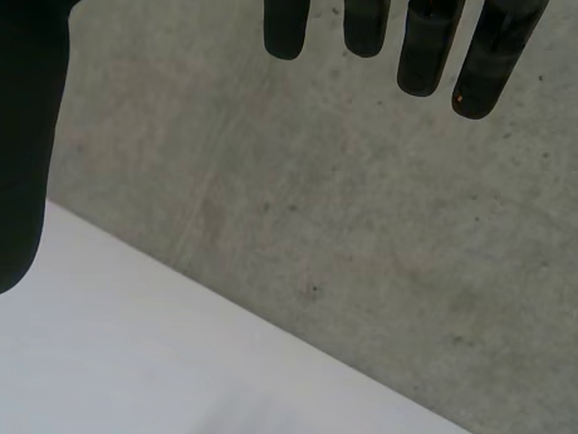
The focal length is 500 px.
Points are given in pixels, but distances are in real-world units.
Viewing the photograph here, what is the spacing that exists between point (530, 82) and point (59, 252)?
0.635 m

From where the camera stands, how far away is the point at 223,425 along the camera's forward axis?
45.8cm

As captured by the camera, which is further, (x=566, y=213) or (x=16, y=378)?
(x=566, y=213)

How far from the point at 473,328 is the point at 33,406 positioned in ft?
1.750

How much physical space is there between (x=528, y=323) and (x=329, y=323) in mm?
260

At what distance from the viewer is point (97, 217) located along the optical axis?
0.768 metres

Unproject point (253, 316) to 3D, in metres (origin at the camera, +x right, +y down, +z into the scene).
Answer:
(-0.053, 0.144, 0.717)

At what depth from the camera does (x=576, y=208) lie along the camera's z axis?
62.4cm

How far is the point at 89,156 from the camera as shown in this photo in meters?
0.758

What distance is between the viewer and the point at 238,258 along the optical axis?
2.380ft

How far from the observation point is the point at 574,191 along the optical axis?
0.622 meters

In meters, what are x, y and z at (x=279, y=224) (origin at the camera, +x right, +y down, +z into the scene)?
(-0.014, 0.011, 0.705)

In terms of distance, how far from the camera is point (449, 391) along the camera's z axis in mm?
685

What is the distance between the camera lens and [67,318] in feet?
1.677

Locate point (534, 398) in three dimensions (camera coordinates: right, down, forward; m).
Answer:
(0.325, 0.240, 0.662)

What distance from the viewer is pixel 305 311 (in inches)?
28.08

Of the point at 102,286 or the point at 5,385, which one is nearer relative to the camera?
the point at 5,385

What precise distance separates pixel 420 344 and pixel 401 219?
0.573 feet

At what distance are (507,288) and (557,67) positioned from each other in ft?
0.916

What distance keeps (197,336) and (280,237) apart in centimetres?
19.1
